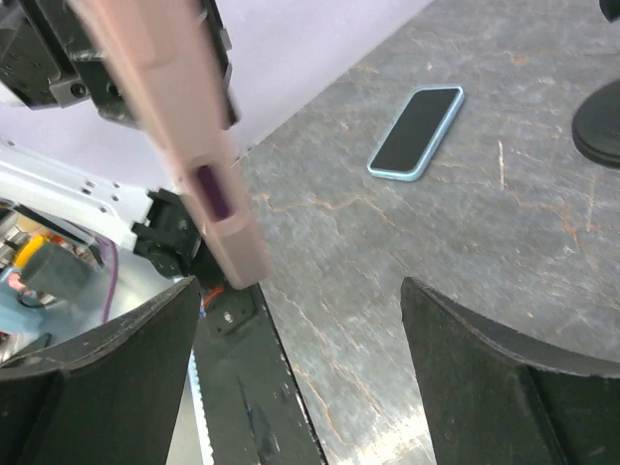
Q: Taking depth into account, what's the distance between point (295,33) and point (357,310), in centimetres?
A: About 52.8 cm.
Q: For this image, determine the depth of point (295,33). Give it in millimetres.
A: Around 695 mm.
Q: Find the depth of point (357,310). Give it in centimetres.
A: Maybe 41.5 cm.
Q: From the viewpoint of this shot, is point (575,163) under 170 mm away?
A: No
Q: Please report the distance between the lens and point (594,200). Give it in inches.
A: The depth is 13.8 in.
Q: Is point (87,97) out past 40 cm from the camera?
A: No
